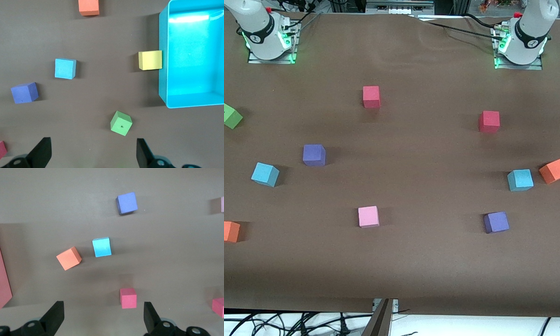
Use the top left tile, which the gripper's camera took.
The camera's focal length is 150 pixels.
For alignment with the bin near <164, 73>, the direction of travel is right.
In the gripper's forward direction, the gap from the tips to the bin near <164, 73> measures 32.1 cm.
